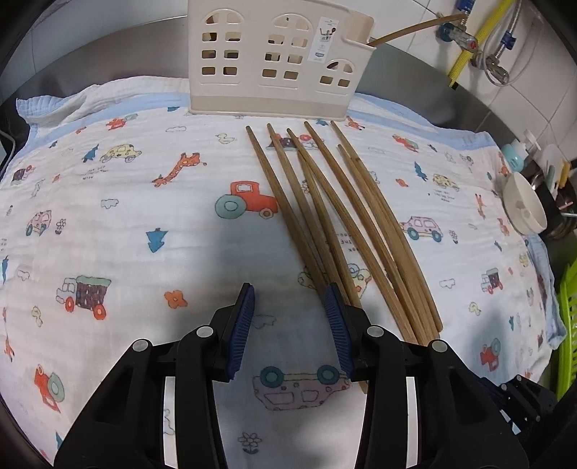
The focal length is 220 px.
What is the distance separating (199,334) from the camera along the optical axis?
74 mm

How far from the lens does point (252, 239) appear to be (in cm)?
14.4

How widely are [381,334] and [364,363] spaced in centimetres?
1.5

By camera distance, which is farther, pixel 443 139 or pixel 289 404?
pixel 443 139

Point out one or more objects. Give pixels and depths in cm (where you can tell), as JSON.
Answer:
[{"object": "green rack", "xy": [567, 324]}, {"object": "printed cloth", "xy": [108, 201], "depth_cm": 13.3}, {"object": "cream utensil holder", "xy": [273, 61], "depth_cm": 16.7}]

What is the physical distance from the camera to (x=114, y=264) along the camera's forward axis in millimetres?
113

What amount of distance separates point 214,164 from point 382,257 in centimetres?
15.1

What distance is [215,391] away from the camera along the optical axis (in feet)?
0.31

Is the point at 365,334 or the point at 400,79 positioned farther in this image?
the point at 400,79

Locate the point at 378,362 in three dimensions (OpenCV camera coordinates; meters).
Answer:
(0.028, 0.042, 0.059)

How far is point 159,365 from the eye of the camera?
60mm

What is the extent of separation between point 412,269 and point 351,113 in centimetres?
22.8

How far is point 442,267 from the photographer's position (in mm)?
166

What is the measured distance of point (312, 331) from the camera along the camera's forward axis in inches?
4.79

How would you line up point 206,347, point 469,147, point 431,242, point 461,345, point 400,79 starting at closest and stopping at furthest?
point 206,347
point 461,345
point 431,242
point 400,79
point 469,147

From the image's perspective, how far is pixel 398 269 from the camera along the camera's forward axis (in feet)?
0.50

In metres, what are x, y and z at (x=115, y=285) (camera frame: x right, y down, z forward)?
(-0.112, 0.034, 0.107)

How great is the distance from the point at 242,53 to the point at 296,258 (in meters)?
0.19
